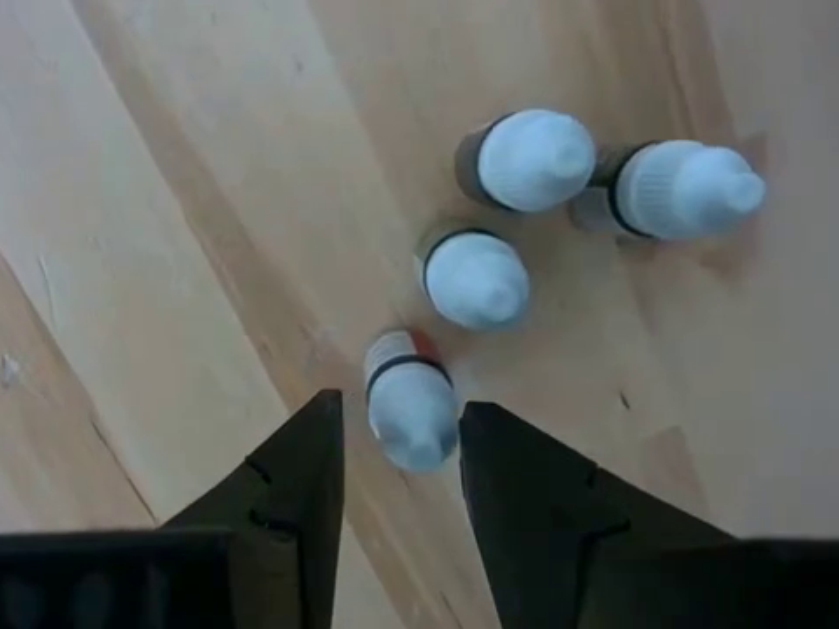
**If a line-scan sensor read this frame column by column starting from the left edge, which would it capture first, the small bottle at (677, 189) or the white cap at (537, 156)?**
the white cap

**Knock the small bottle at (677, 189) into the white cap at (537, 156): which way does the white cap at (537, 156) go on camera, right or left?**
left

